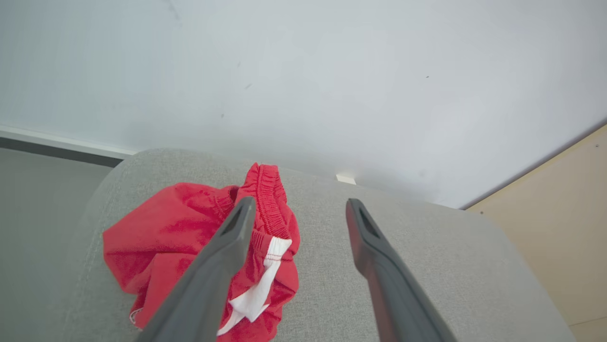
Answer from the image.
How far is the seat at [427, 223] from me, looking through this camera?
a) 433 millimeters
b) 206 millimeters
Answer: a
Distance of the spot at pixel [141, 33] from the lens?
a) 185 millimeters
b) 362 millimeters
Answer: b
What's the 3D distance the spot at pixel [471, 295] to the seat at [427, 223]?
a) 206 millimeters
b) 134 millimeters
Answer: b
